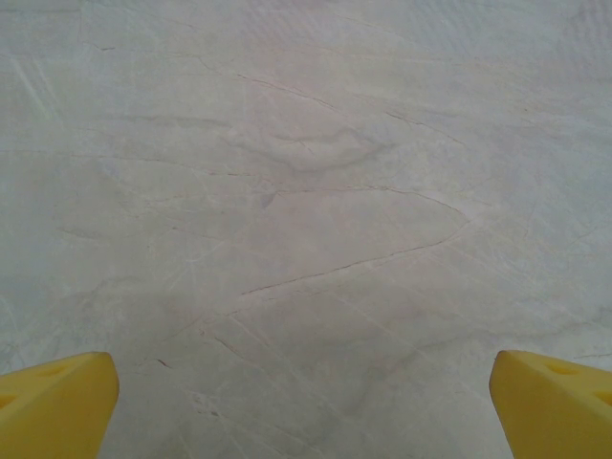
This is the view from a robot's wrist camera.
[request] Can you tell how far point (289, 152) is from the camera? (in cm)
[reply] 21.2cm
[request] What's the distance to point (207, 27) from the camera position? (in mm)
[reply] 288mm
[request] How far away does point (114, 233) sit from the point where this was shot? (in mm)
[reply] 175mm
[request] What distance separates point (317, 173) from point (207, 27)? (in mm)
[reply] 172mm
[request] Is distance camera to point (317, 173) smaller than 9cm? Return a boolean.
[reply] False
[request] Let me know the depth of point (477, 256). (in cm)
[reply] 17.7cm
